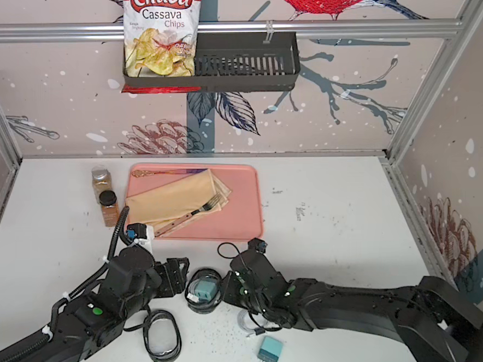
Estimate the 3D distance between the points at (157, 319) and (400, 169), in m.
0.896
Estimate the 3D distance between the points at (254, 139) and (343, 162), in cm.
28.3
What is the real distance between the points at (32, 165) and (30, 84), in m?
0.255
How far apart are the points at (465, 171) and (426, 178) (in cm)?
17.1
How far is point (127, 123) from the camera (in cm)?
118.9
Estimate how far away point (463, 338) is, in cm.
48.0
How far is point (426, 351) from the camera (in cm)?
45.2
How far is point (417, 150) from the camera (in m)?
1.174
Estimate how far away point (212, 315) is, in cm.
90.3
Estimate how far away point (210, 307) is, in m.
0.883
